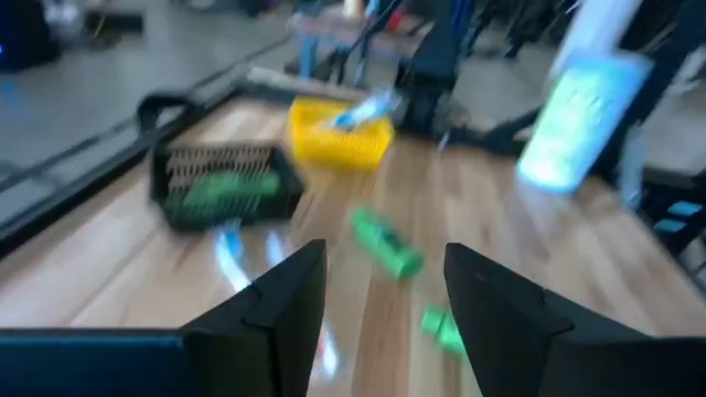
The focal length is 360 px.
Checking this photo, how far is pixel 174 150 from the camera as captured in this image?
16.07 inches

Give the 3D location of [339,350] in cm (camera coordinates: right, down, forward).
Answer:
(-1.3, 12.3, 29.5)

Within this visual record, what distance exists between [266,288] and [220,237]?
0.312 meters

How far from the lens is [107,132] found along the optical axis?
2152 millimetres

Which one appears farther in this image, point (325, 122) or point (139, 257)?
point (325, 122)

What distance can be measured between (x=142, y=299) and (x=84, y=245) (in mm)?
95

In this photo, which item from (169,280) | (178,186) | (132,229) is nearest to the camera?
(169,280)

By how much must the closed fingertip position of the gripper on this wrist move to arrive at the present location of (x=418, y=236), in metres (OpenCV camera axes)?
(0.068, 0.024, 0.330)

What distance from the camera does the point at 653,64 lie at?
567 mm

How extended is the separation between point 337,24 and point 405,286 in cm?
156.4

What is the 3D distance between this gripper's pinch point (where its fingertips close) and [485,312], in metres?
0.036

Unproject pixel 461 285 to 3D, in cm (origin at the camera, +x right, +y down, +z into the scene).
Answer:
(2.7, 2.1, 9.2)

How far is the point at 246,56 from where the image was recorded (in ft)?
12.722

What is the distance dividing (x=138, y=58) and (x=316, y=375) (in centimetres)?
391.3

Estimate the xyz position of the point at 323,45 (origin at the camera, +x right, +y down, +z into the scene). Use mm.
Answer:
(-144, -714, 1631)

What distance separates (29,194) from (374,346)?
197.9cm

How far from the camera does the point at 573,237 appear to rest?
49.6 cm

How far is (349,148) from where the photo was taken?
529 millimetres

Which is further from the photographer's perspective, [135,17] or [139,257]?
[135,17]

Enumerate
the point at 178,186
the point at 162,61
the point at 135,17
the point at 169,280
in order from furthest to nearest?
the point at 135,17, the point at 162,61, the point at 178,186, the point at 169,280

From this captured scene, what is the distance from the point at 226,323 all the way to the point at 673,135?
516.3 centimetres

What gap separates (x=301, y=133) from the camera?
51.3 centimetres

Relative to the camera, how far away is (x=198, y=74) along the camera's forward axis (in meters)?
3.209

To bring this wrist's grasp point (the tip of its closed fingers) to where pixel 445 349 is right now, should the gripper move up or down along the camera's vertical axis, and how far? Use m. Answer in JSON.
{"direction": "down", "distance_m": 0.111}

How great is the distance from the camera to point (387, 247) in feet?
1.249

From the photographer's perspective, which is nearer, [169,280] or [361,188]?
[169,280]

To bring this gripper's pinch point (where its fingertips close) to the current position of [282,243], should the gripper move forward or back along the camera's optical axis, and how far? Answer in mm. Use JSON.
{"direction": "forward", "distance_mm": 268}
